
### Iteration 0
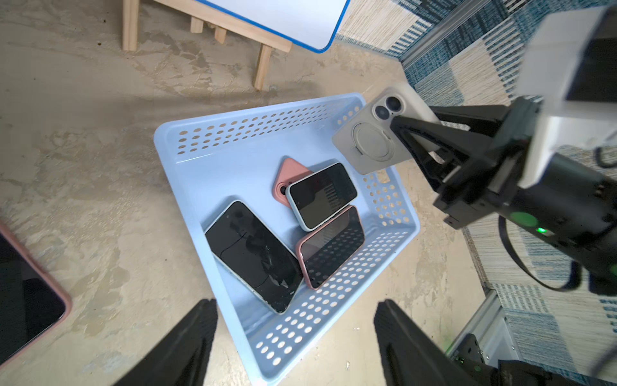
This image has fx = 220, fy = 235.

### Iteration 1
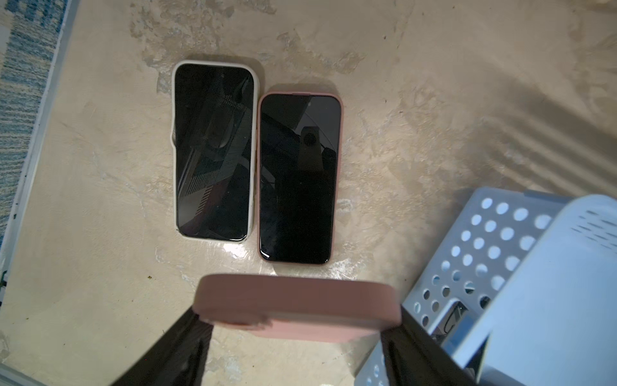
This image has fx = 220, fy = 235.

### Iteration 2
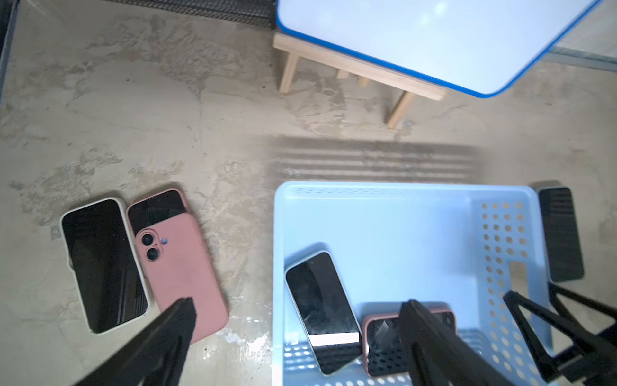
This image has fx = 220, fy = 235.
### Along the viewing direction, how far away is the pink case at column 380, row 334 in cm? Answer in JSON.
{"result_cm": 30.2}


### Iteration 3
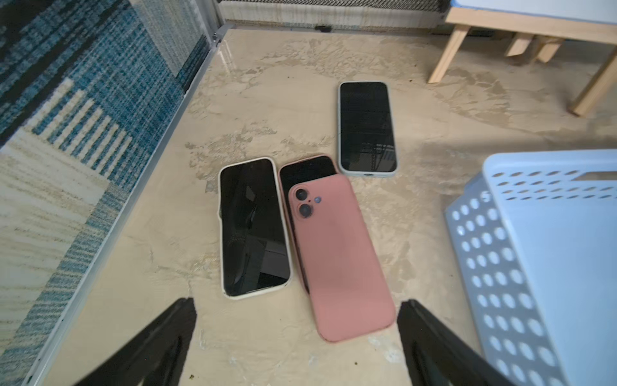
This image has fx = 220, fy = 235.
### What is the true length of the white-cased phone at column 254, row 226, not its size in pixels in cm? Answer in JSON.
{"result_cm": 14.7}

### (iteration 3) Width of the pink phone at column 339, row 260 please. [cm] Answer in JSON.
{"result_cm": 7.3}

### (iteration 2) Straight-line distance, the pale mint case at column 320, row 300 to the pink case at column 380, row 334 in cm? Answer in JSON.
{"result_cm": 9.8}

